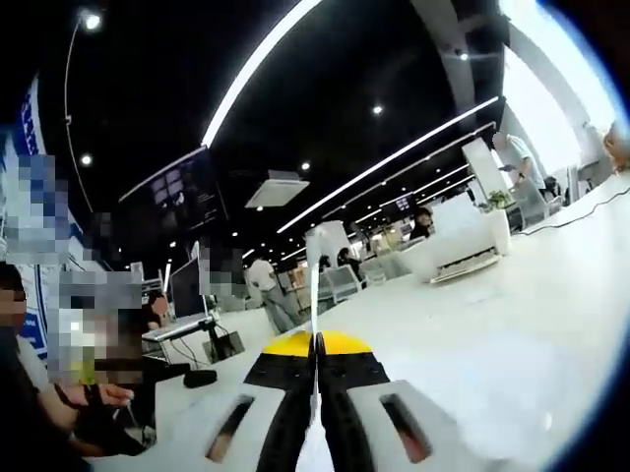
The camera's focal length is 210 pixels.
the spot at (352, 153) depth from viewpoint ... 3.66 m
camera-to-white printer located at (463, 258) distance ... 0.61 m
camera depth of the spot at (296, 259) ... 5.23 m
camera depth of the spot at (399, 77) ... 1.94 m
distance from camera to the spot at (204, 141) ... 1.77 m
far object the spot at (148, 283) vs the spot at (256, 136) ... the spot at (148, 283)
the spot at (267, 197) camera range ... 3.52 m
